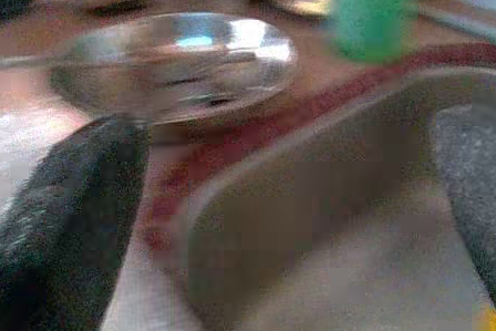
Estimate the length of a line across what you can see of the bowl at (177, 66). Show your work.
Physical size: about 15.5 cm
Endpoints: (49, 83), (296, 52)
Size in pixels = sqrt((296 - 49)^2 + (83 - 52)^2) = 249 px
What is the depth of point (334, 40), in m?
0.348
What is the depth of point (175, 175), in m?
0.240
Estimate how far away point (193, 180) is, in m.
0.243
